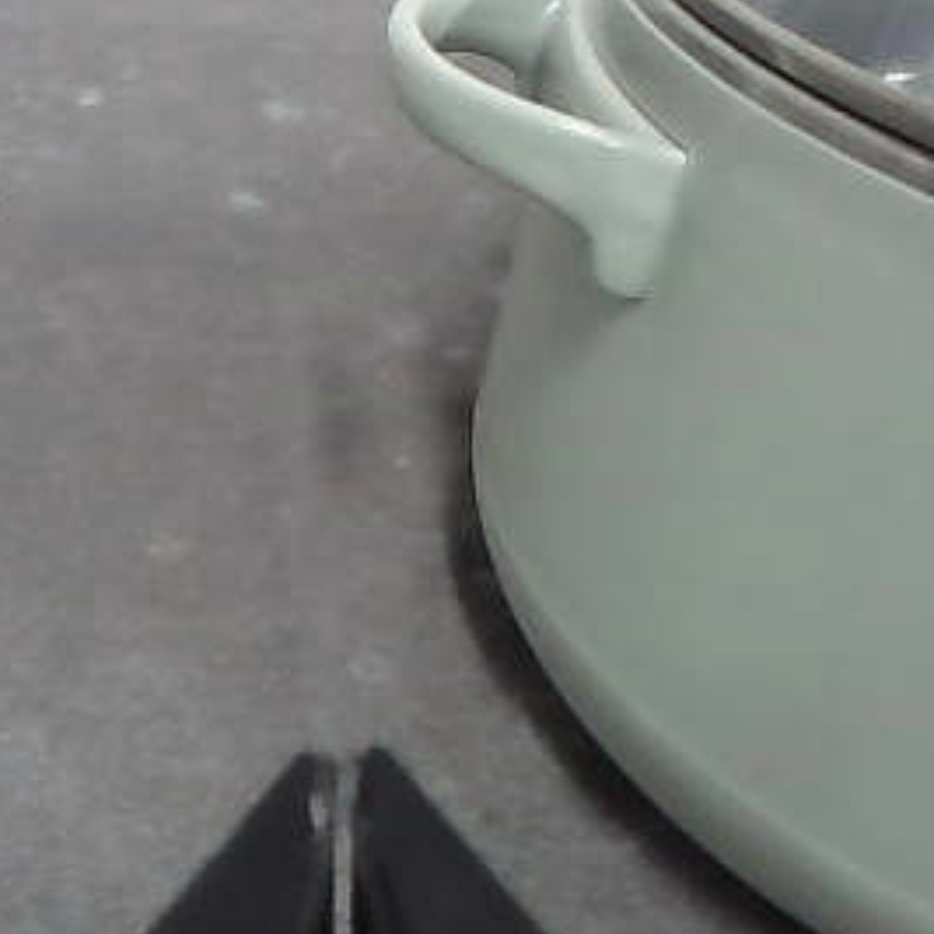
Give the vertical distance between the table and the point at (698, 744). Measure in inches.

1.6

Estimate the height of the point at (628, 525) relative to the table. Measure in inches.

2.6

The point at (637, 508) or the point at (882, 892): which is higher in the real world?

point at (637, 508)

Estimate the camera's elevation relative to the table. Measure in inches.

8.2

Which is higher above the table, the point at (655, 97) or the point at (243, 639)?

point at (655, 97)

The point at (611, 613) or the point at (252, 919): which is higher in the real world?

point at (252, 919)

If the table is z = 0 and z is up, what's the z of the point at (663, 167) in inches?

4.8

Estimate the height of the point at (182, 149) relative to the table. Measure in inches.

0.0

